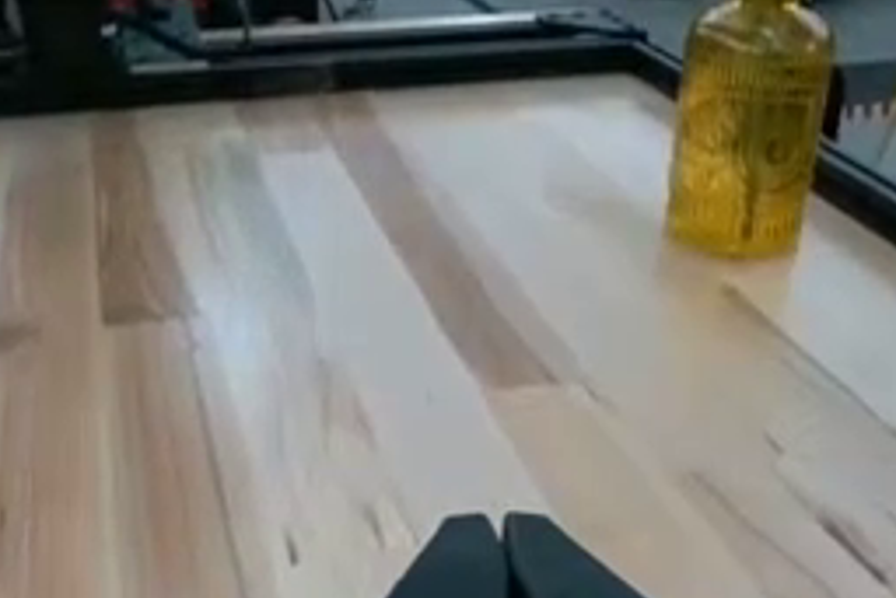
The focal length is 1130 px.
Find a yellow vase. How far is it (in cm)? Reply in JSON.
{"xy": [761, 43], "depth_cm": 47.0}
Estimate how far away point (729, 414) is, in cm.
38.7
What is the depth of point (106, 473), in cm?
34.9
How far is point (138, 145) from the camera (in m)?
0.576
